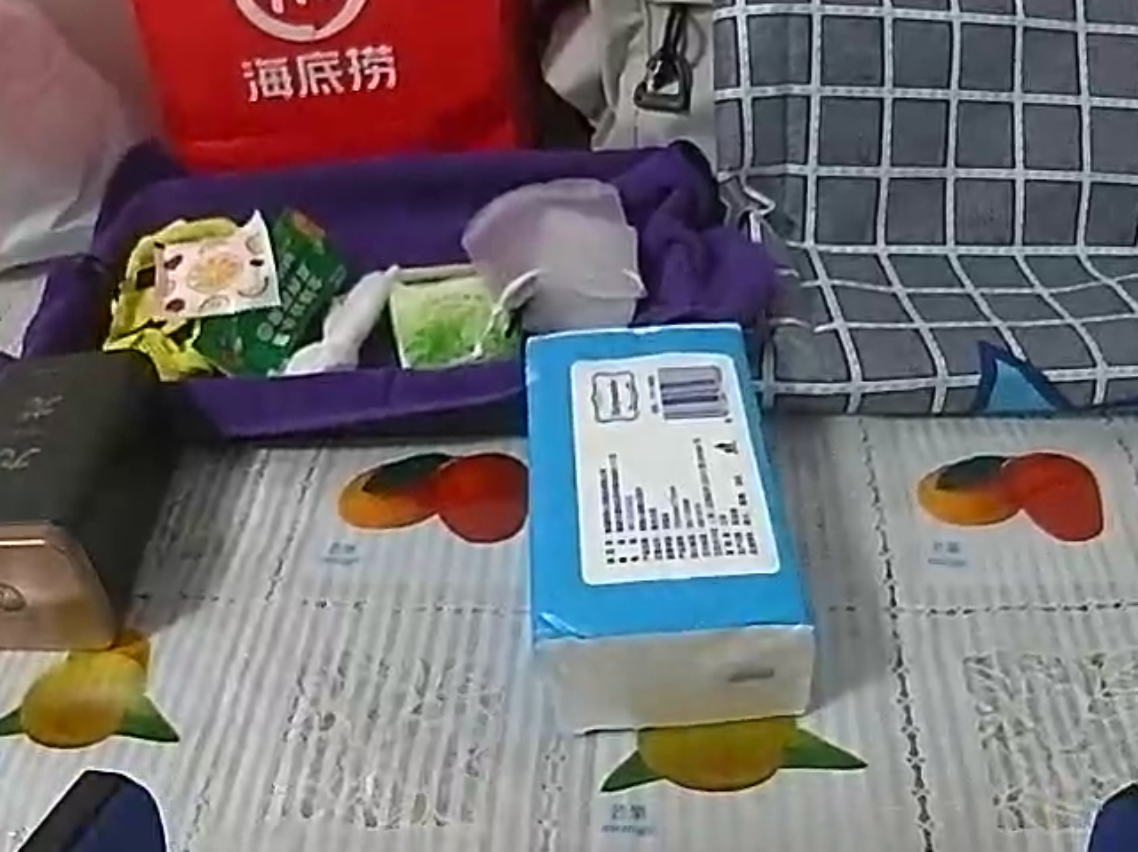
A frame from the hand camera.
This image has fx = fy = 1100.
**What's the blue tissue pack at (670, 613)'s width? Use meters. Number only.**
0.087

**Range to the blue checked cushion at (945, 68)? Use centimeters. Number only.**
53.7

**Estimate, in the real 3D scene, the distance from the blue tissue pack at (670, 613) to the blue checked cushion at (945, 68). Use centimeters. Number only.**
36.0

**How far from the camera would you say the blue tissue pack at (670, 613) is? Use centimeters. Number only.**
34.0

